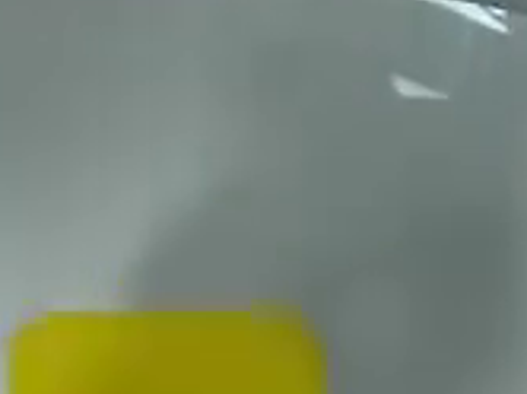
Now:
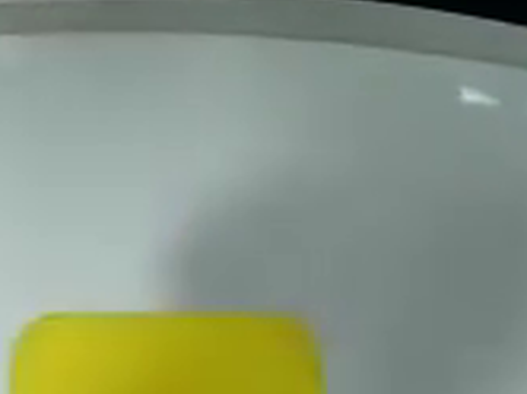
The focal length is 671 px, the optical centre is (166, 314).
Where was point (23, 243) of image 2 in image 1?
out of view
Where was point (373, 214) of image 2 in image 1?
[114, 139]
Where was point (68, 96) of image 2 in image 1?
out of view
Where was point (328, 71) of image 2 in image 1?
out of view
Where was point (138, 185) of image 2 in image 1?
out of view
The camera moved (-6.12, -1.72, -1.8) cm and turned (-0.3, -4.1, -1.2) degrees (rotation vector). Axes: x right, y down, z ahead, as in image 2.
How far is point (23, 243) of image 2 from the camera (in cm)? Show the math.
In image 1: out of view, so can't triangulate
Depth by eye ≈ 18.4 cm
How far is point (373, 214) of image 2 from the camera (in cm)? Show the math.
In image 1: (114, 139)
Lens distortion: too large to triangulate
Depth by eye ≈ 18.9 cm
